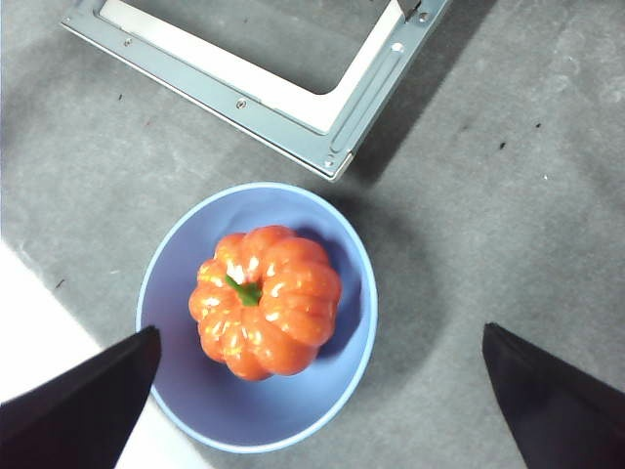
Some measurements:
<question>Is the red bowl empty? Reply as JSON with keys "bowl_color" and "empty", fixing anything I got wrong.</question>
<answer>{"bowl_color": "blue", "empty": false}</answer>
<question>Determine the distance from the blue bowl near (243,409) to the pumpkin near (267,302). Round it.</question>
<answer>Just about 7 cm.</answer>
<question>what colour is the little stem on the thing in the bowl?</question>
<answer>The stem is green.</answer>
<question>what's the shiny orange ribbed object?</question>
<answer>It's a pumpkin, probably a fake one.</answer>
